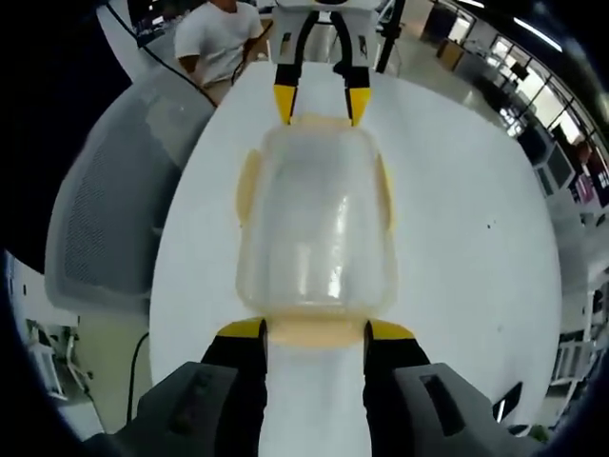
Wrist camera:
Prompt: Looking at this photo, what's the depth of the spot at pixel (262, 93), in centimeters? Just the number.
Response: 36.7

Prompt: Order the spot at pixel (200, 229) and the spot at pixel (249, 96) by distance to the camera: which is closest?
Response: spot at pixel (200, 229)

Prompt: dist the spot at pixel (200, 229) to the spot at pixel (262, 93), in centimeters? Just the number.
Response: 33.2

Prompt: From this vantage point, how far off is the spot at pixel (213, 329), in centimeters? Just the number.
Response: 21.1

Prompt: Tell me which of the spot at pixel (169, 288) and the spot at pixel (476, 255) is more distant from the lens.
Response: spot at pixel (476, 255)

